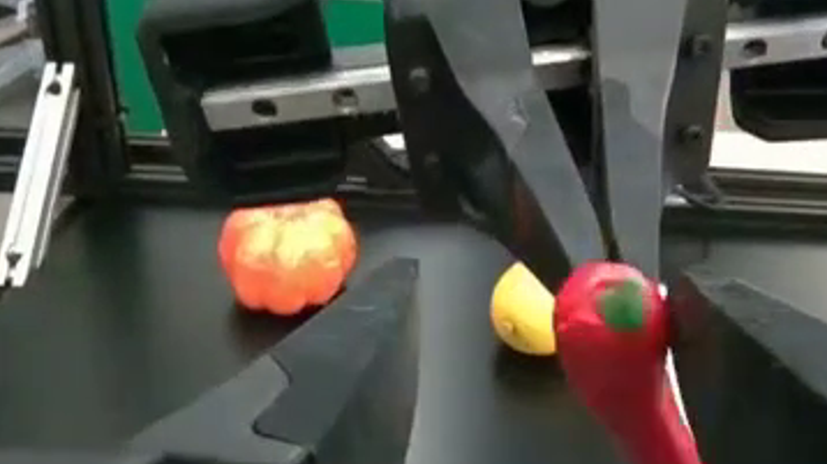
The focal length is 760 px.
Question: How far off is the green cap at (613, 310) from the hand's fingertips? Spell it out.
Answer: One centimetre.

